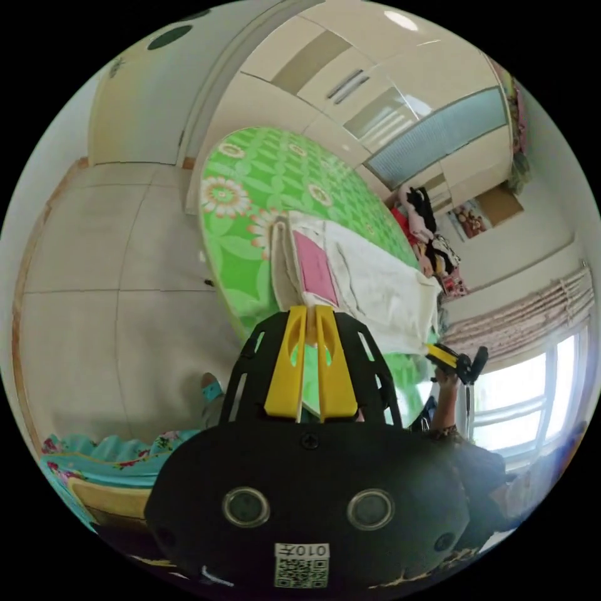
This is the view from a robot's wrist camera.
Input: How far does pixel (410, 382) sit from pixel (405, 251)?
[A] 41.4 cm
[B] 73.7 cm
Output: [B]
Input: Estimate the camera's range to pixel (410, 382).
[A] 72.0 cm
[B] 44.8 cm
Output: [B]
Input: Give me the direct distance from pixel (443, 248) to pixel (211, 216).
[A] 233.8 cm
[B] 23.1 cm
[C] 50.0 cm
[D] 108.1 cm
Output: [A]
Input: How far back from the lens is pixel (349, 151)?
[A] 222.4 cm
[B] 57.2 cm
[C] 141.4 cm
[D] 89.9 cm
Output: [D]
Input: depth from camera for pixel (405, 251)
[A] 187.0 cm
[B] 40.9 cm
[C] 399.6 cm
[D] 87.5 cm
Output: [D]
